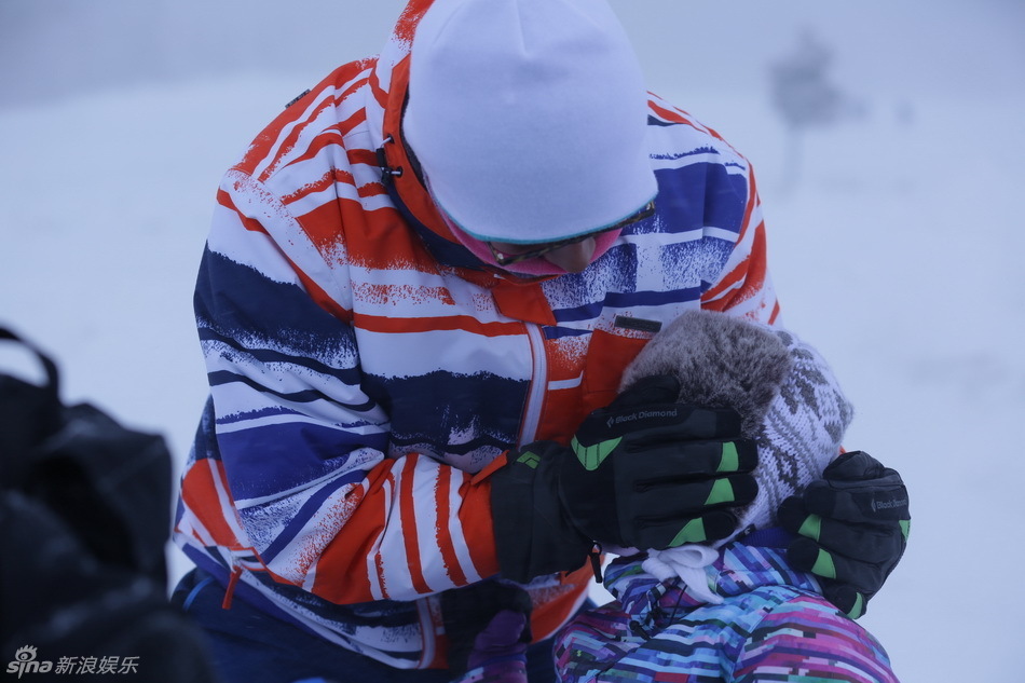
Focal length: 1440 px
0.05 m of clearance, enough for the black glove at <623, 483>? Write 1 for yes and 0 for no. 0
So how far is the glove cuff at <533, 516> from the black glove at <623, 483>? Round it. 0.09 m.
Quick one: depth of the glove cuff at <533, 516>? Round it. 1.21 m.
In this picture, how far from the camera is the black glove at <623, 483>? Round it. 1.18 m.
